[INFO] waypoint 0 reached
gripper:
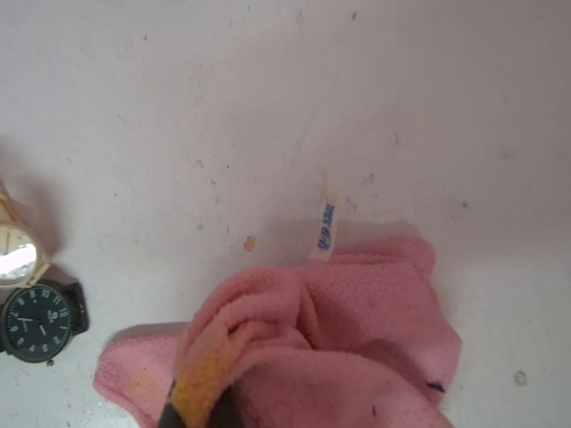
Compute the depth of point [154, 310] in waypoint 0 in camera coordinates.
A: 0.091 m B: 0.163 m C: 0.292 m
B: 0.163 m

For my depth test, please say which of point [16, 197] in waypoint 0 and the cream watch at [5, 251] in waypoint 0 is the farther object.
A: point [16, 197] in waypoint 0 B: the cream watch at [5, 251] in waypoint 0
A: point [16, 197] in waypoint 0

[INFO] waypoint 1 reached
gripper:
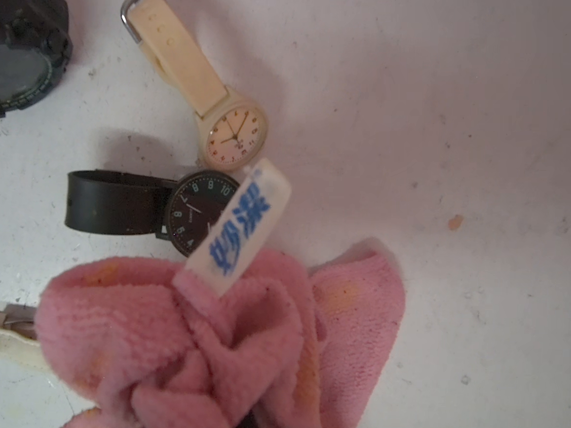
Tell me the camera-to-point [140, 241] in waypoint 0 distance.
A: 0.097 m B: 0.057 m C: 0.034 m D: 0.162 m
D: 0.162 m

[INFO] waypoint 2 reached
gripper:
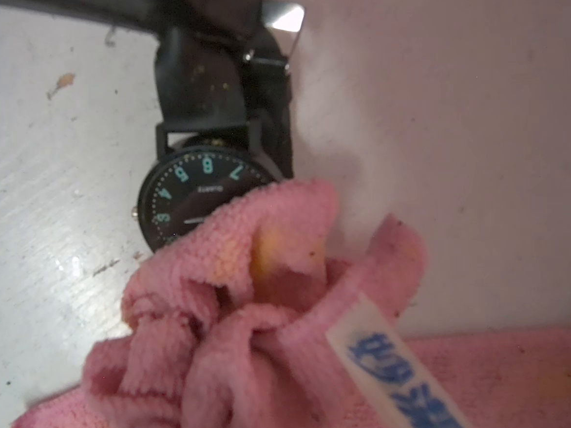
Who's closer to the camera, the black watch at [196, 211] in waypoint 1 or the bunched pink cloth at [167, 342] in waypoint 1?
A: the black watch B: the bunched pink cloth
B: the bunched pink cloth

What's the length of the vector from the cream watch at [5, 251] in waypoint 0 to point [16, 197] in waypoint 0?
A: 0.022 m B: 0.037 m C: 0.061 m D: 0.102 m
B: 0.037 m

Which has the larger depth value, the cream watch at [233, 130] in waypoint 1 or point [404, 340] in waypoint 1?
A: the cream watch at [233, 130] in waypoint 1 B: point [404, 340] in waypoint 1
B: point [404, 340] in waypoint 1

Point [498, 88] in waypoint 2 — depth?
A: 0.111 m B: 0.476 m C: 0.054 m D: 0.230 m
A: 0.111 m

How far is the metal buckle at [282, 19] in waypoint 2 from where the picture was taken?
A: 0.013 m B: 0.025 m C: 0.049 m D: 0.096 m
D: 0.096 m

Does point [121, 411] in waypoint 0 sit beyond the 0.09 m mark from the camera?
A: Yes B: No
A: Yes

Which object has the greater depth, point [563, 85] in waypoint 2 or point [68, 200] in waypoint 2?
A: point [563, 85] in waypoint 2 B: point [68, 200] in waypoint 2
A: point [563, 85] in waypoint 2

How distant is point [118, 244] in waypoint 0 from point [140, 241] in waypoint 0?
0.013 m

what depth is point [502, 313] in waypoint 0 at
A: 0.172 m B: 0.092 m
A: 0.172 m

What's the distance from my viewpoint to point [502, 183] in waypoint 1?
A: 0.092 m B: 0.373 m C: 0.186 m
C: 0.186 m

